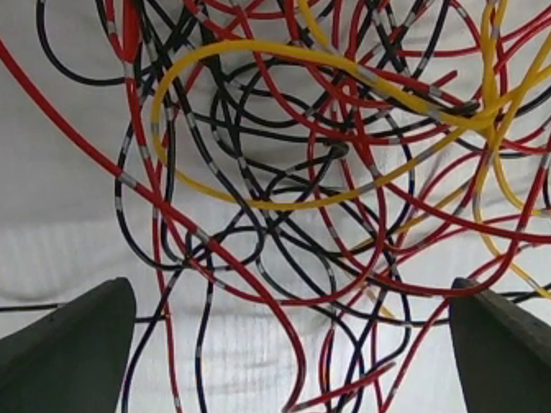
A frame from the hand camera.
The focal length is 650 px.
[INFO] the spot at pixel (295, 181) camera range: 7 inches
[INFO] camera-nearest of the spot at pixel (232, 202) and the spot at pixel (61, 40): the spot at pixel (61, 40)
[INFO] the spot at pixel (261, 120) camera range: 6 inches
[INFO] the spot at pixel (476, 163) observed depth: 7 inches
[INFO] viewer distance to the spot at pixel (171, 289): 7 inches
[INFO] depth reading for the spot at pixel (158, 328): 8 inches
